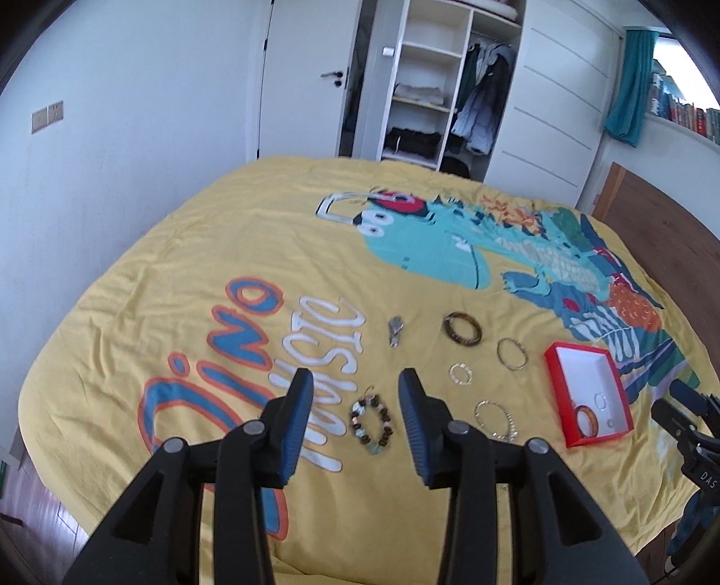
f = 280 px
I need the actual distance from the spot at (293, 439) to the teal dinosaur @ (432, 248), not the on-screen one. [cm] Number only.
64.4
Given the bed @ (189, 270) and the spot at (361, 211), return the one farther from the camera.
spot at (361, 211)
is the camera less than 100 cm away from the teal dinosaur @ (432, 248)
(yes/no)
yes
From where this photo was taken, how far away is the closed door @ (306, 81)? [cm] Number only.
143.3
